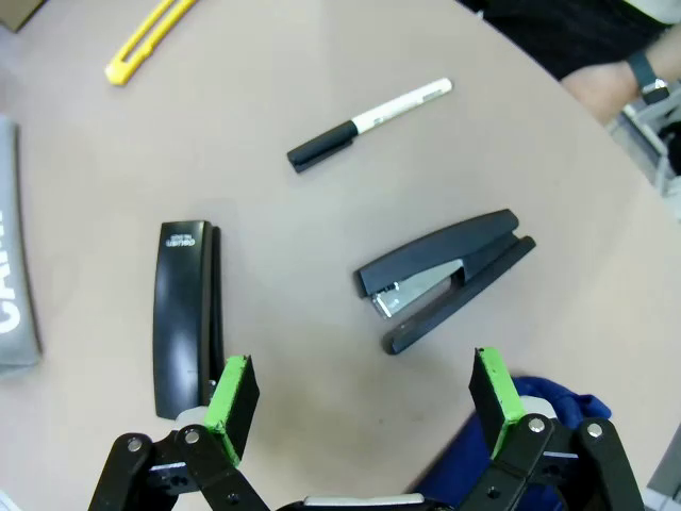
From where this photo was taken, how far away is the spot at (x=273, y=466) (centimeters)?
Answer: approximately 23.1 centimeters
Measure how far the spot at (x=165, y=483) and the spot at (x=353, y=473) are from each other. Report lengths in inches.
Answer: approximately 7.1 inches
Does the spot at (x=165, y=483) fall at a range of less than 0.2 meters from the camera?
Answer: yes
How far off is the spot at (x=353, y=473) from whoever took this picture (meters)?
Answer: approximately 0.236 meters
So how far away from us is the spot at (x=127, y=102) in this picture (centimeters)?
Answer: approximately 24.3 centimeters
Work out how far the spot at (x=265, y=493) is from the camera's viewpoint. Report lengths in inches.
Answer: approximately 9.0 inches
